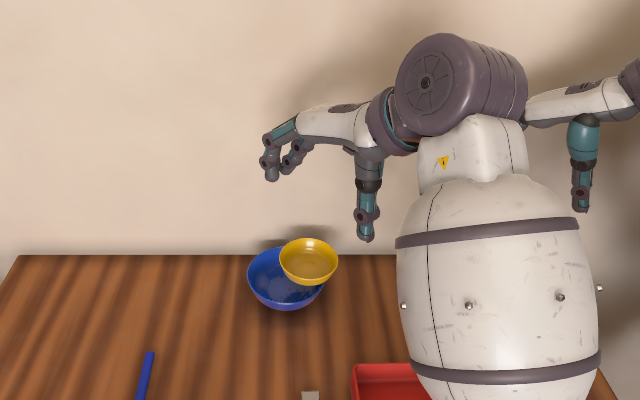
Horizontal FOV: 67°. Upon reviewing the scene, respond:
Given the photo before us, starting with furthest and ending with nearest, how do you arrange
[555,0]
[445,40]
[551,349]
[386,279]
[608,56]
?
[386,279], [608,56], [555,0], [445,40], [551,349]

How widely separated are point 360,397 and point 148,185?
1.569 feet

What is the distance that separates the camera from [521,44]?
0.70 m

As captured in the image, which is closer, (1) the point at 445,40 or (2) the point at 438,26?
(1) the point at 445,40

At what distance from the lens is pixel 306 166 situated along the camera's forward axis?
0.81 metres

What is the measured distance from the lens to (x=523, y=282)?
30.7cm

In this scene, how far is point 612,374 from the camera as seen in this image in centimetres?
131.2

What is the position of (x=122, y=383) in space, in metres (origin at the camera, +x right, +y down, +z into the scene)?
(-0.287, 0.266, 0.696)

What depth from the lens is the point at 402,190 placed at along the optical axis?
0.85m

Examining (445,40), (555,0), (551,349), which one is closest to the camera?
(551,349)

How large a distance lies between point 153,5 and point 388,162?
42.7 centimetres

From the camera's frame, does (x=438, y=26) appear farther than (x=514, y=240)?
Yes

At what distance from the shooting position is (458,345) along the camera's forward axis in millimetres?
318

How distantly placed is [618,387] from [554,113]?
113.4 cm

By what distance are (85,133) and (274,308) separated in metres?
0.40

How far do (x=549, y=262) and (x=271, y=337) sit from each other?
54.9cm

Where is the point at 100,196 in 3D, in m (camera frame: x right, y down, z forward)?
(-0.370, -0.006, 0.810)

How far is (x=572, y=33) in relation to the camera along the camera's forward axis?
0.70 metres

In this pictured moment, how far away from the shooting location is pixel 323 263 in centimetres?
83.8

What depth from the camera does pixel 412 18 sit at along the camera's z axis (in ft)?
2.18

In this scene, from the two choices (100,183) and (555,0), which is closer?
(555,0)

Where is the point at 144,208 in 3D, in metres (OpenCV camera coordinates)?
(-0.305, 0.015, 0.833)

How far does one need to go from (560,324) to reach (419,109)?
183mm
